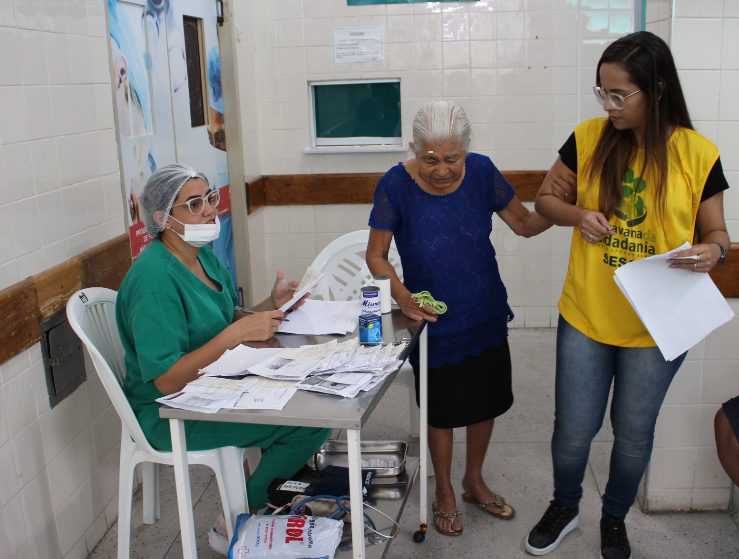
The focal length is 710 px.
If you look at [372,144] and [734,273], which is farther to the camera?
[372,144]

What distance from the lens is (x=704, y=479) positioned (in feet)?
8.41

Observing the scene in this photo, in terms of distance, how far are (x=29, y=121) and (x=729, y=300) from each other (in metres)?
2.34

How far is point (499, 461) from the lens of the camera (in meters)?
3.01

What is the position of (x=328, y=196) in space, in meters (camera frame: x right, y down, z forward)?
(-0.26, -0.53, 4.57)

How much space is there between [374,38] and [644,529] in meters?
3.10

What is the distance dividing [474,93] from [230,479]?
3.03 metres

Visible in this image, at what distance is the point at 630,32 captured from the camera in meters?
4.25

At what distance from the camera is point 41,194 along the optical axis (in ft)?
7.15

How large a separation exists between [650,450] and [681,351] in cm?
40

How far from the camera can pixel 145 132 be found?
3.03 m

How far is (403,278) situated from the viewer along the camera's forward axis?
8.39 ft

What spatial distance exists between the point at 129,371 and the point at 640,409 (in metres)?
1.55

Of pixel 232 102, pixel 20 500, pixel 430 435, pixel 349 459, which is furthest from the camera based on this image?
pixel 232 102

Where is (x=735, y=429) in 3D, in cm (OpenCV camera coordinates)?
(110, 45, 215)

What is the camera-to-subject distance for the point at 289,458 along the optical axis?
7.05 ft

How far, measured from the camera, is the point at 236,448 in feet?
6.95

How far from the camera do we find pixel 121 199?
271 centimetres

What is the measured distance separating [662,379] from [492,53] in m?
2.74

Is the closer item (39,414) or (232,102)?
(39,414)

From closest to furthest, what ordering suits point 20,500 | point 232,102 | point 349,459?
point 349,459
point 20,500
point 232,102

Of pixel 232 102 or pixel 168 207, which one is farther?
pixel 232 102

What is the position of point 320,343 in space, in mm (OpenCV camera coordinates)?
(-145, 190, 2108)
